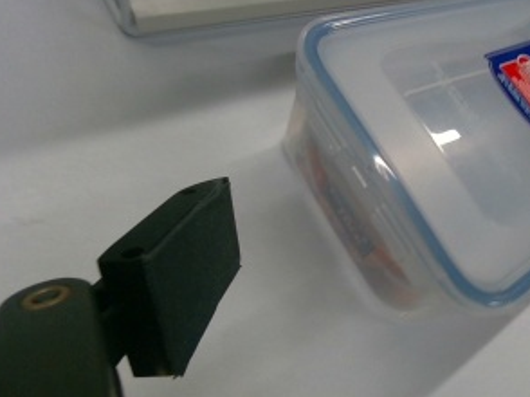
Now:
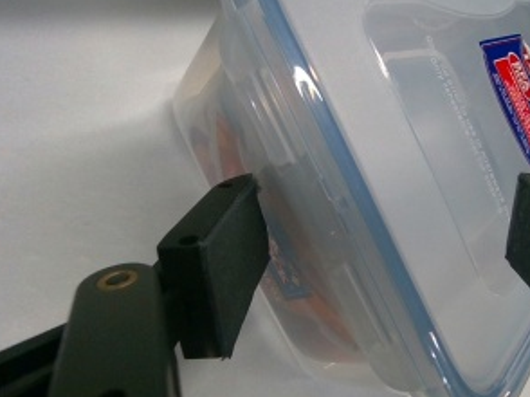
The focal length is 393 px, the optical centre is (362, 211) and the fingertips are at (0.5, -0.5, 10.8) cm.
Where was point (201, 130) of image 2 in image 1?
[300, 153]
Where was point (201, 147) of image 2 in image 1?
[302, 164]
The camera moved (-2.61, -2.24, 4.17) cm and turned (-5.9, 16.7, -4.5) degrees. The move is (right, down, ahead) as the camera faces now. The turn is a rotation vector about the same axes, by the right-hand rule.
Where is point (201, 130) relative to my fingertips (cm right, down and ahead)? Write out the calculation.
Same point in image 1: (300, 153)
Lens distortion: small
Corrected for the turn = (300, 153) rotated by (5.9, -16.7, 4.5) degrees = (177, 93)
Disparity in y = 93 - 130 = -37 px
Pixels from centre = 93 - 211 = -118 px
Depth = (focal length * move down - pixels from centre * move ahead) / disparity = (393 * (-2.24) - (-118) * 4.17) / (-37) = (-880.32 - (-492.06)) / (-37) = -388.26 / (-37) = 10.5 cm
Right of the camera = (x - centre x) * depth / focal length = (201 - 362) * 10.5 / 393 = -4.3 cm
Down from the camera = (y - centre y) * depth / focal length = (130 - 211) * 10.5 / 393 = -2.2 cm
Offset = (right, down, depth) - fingertips = (-4.3, -2.2, 10.5) - (0.5, -0.5, 10.8) = (-4.8, -1.7, -0.3) cm
Between the fingers? maybe
